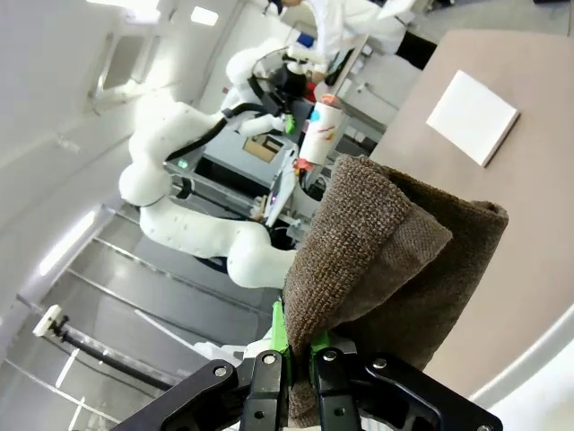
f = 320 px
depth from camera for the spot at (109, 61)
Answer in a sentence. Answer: Relative to the camera, the spot at (109, 61) sits at a depth of 2181 millimetres.
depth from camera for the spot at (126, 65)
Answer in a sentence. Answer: Relative to the camera, the spot at (126, 65) sits at a depth of 2486 millimetres.
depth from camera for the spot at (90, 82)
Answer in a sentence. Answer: Relative to the camera, the spot at (90, 82) sits at a depth of 2070 millimetres.
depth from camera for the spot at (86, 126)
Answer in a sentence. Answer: Relative to the camera, the spot at (86, 126) sits at a depth of 2353 millimetres.
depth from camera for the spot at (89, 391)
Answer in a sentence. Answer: Relative to the camera, the spot at (89, 391) sits at a depth of 2203 millimetres.
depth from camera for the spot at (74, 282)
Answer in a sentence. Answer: Relative to the camera, the spot at (74, 282) sits at a depth of 2783 millimetres.
